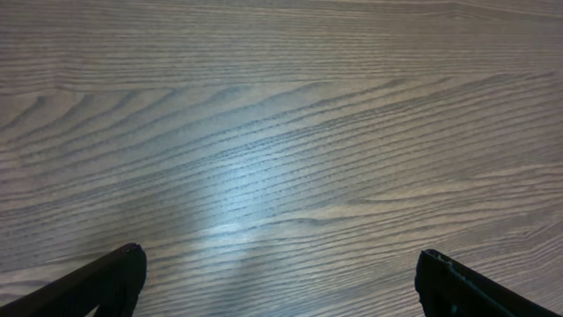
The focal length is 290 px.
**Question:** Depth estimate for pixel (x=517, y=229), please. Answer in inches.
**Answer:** Relative to the camera, pixel (x=517, y=229) sits at a depth of 12.6 inches.

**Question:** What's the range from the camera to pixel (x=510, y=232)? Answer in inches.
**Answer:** From the lens, pixel (x=510, y=232) is about 12.5 inches away.

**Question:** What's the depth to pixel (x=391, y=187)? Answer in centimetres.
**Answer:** The z-distance from the camera to pixel (x=391, y=187) is 28.3 centimetres.

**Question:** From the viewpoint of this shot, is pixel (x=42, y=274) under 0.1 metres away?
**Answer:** no

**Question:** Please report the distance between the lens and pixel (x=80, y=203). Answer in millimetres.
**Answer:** The camera sees pixel (x=80, y=203) at a depth of 204 millimetres.

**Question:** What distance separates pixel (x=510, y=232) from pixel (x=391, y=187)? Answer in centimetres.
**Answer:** As the crow flies, pixel (x=510, y=232) to pixel (x=391, y=187) is 16.0 centimetres.

